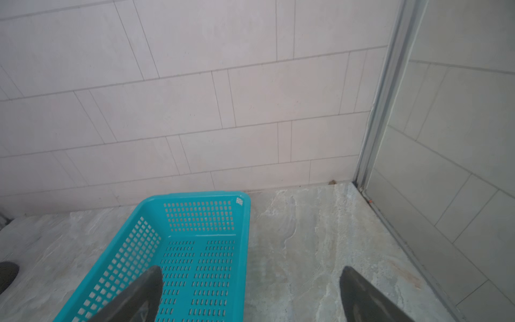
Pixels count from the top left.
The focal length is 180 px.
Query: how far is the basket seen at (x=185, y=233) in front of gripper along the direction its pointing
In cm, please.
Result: 27.4 cm
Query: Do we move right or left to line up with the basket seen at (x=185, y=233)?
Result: left
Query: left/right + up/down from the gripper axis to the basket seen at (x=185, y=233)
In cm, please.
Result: 16.4 cm to the left, 24.5 cm down
